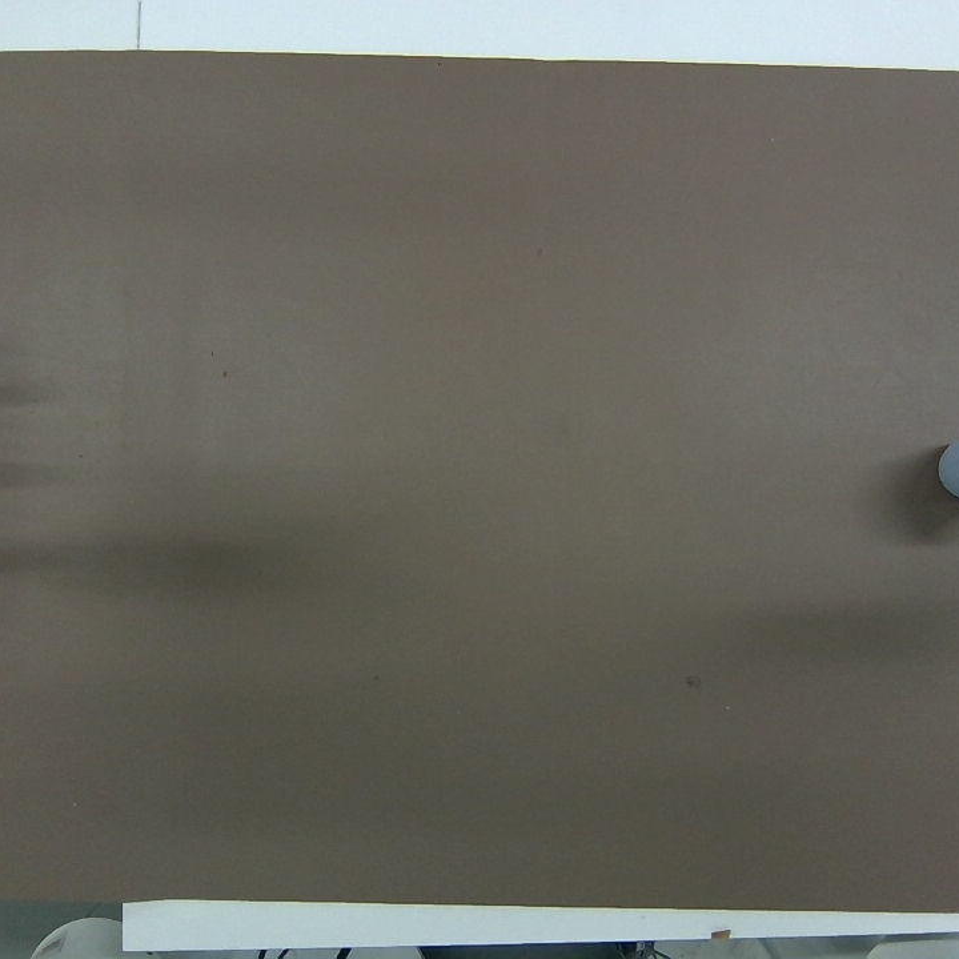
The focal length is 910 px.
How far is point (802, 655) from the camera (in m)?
0.84
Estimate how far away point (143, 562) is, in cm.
83.8
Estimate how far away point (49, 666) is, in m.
0.83
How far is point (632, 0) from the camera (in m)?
0.89
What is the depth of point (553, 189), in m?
0.88
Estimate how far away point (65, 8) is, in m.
0.89
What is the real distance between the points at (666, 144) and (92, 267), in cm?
56.4
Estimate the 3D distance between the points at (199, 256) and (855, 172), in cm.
64.0
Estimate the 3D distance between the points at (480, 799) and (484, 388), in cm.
37.8
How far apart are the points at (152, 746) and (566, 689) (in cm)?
38.0
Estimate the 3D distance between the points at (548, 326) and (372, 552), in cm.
27.1
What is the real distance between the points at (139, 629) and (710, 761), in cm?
53.8
